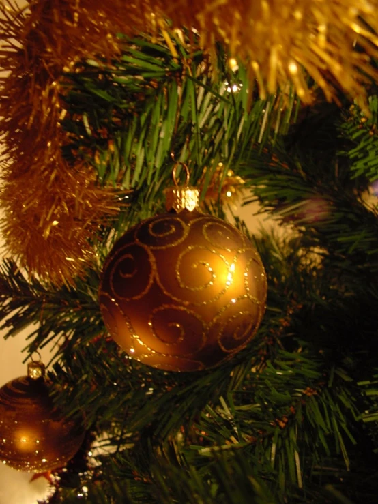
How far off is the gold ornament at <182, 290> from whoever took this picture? Depth: 22.0 centimetres.
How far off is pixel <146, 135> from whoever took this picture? Depth: 23.0 centimetres.
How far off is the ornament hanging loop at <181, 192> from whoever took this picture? Depth: 25.2 centimetres.
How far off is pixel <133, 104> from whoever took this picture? Depth: 22.4 centimetres.
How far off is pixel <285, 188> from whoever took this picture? Depth: 32.0 centimetres.
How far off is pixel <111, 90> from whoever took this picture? Depth: 21.5 centimetres.
